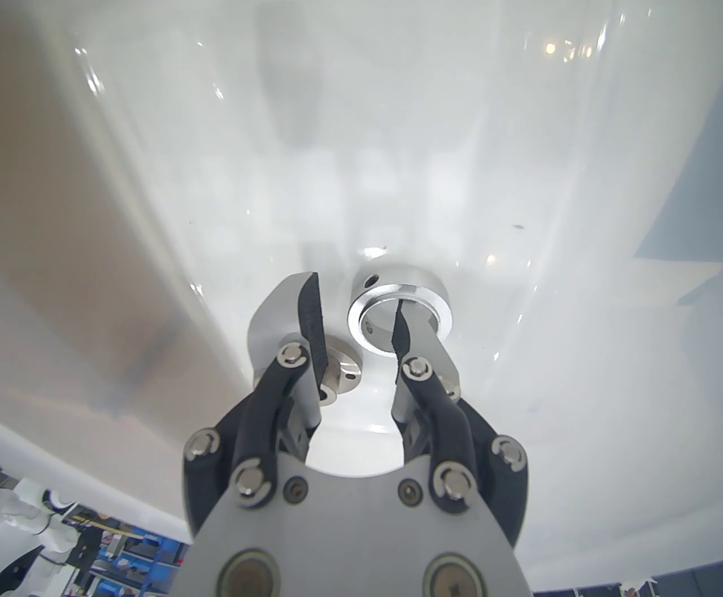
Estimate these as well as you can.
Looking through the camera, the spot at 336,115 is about nine centimetres away.
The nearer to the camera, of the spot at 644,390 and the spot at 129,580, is the spot at 644,390.
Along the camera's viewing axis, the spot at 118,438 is twelve centimetres out.
